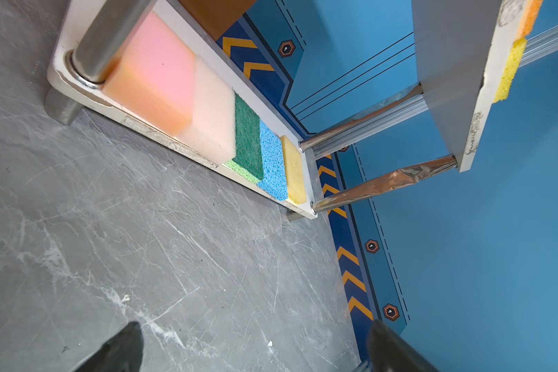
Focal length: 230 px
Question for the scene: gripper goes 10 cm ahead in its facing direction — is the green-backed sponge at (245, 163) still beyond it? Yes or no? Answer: Yes
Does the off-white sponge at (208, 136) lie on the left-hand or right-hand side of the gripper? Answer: Left
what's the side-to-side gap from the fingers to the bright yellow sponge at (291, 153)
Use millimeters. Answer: 75 mm right
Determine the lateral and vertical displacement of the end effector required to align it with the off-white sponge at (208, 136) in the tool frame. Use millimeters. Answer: 49 mm left, then 35 mm up
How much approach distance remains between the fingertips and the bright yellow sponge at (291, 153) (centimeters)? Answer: 39 cm
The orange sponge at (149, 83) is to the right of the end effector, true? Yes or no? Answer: No
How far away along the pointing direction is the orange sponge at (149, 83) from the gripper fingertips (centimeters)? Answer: 16 cm
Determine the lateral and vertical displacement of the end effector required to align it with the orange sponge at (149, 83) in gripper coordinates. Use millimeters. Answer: 89 mm left, then 84 mm up
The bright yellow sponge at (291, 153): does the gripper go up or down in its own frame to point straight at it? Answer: Down
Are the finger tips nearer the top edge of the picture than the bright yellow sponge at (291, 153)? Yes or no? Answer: No
